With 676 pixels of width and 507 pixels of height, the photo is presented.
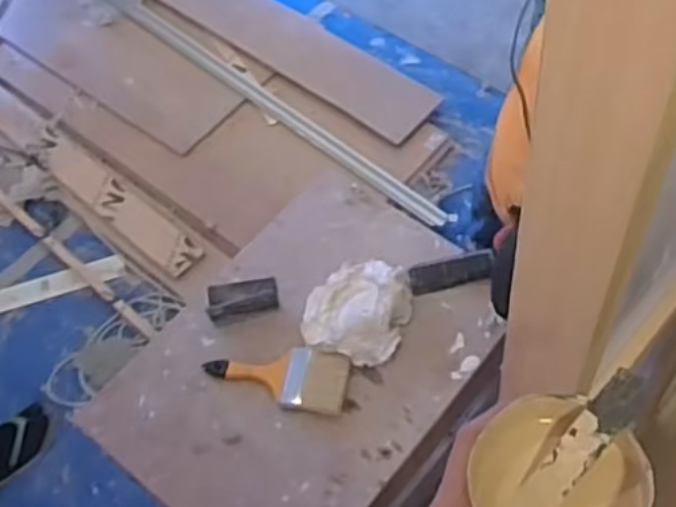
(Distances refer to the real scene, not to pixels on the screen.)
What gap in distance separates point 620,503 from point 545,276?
0.607 ft

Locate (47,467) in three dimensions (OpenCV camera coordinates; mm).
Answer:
(-653, 483, 1980)

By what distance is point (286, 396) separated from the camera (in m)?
1.350

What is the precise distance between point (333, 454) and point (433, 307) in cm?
28.8

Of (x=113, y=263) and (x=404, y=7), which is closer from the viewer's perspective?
(x=113, y=263)

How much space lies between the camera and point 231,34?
2642 mm

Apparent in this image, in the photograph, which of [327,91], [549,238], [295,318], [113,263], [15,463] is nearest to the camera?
[549,238]

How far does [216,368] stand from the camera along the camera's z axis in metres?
1.382

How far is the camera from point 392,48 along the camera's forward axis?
257.9 centimetres

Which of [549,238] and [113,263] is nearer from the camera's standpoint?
[549,238]

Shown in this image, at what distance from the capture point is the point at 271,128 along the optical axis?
2.393 metres

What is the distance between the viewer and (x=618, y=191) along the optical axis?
0.430m

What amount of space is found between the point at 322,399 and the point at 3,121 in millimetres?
1654

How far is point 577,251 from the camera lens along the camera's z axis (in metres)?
0.500

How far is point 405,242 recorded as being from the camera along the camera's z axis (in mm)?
1487

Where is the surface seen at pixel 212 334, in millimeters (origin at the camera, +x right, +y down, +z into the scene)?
(-207, 134, 1423)

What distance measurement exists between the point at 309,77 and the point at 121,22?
674 mm

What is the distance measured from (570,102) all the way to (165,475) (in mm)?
1076

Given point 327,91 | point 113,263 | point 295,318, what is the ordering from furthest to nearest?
point 327,91, point 113,263, point 295,318

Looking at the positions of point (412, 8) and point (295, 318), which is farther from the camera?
point (412, 8)

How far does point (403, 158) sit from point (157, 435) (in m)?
1.198

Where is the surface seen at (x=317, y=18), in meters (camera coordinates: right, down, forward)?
(-0.065, -0.753, 2.663)

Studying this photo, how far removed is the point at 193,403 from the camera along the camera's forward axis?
4.500 ft
